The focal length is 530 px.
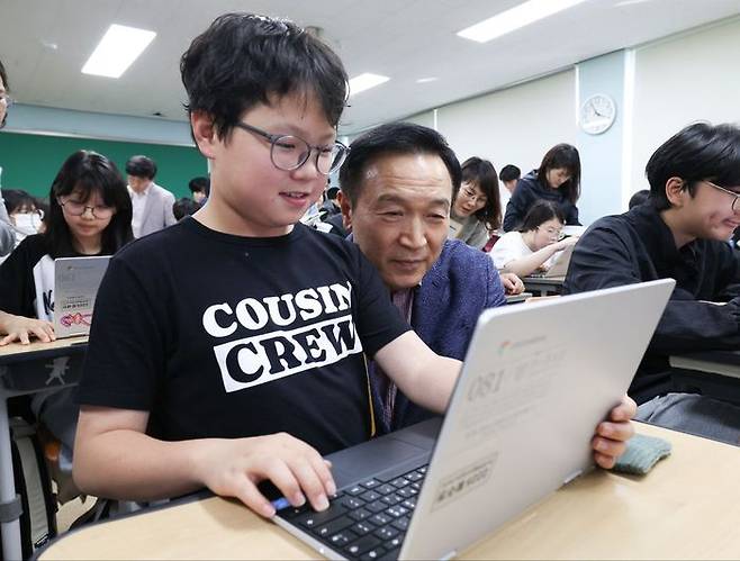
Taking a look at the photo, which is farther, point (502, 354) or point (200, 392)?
point (200, 392)

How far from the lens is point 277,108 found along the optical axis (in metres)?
0.74

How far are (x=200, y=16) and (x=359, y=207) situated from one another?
4259 millimetres

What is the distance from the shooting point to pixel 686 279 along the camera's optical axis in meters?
1.50

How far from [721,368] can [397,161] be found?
82 cm

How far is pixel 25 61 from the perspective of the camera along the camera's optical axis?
5.61m

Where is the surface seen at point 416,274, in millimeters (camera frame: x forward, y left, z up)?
(1089, -95, 11)

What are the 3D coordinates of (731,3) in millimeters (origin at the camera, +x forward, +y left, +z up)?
(4418, -2988, 2286)

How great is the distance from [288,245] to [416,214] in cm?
29

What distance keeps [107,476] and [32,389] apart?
1.09 m

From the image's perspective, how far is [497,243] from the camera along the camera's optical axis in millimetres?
3396

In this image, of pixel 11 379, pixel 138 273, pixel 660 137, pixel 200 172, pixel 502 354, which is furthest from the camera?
pixel 200 172

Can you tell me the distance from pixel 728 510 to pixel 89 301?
153 cm

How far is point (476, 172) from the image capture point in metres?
2.87

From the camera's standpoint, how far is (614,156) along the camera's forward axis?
5.76m

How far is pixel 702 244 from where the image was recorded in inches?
61.1

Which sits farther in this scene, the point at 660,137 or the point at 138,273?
the point at 660,137

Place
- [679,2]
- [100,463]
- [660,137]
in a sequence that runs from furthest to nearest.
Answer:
1. [660,137]
2. [679,2]
3. [100,463]

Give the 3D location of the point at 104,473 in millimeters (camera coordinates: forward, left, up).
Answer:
(600, 298, -217)

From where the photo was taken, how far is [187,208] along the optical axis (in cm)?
518

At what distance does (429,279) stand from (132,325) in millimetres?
658

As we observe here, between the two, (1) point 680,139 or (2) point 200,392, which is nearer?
(2) point 200,392

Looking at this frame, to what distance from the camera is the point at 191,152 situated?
9406 mm
